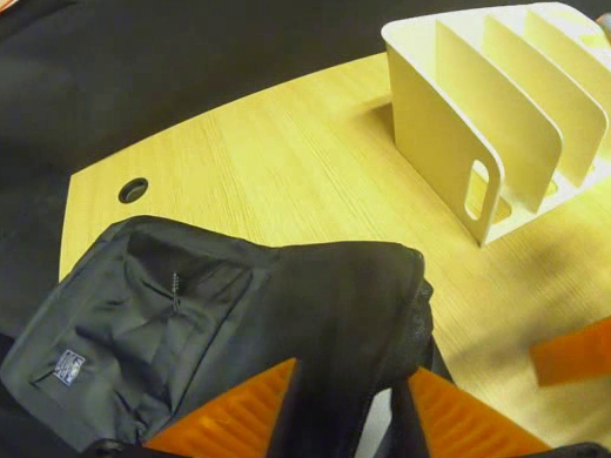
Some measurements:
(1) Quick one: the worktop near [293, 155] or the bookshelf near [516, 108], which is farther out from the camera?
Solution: The worktop.
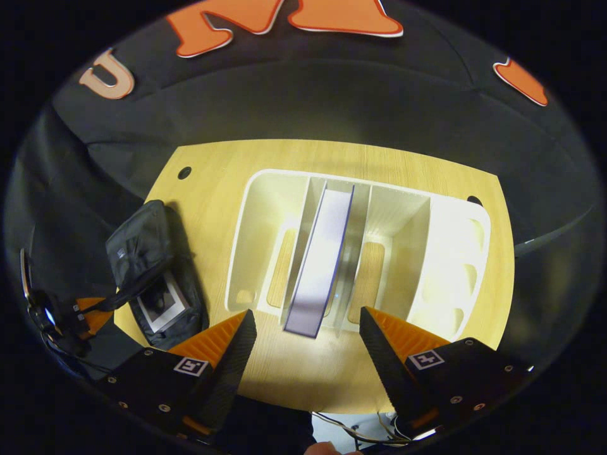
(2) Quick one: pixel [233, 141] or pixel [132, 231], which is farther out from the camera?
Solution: Pixel [233, 141].
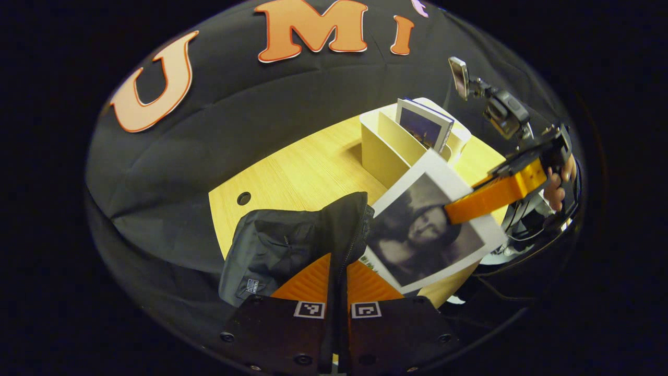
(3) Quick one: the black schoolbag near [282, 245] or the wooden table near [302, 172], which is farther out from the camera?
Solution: The wooden table.
